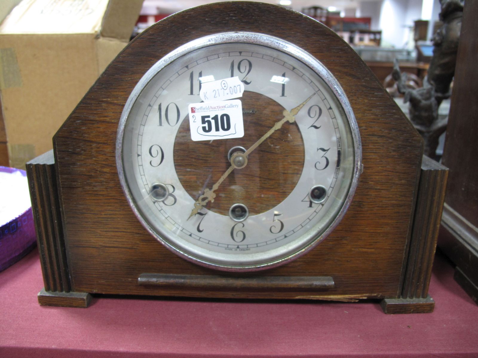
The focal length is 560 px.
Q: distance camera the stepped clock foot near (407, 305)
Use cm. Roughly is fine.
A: about 44 centimetres
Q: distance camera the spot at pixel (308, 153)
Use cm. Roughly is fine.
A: about 42 centimetres
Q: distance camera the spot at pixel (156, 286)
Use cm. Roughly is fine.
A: about 45 centimetres
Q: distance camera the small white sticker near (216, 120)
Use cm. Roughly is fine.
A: about 41 centimetres
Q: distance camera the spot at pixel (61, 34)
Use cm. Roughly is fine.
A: about 55 centimetres
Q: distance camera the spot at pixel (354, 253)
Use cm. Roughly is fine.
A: about 44 centimetres
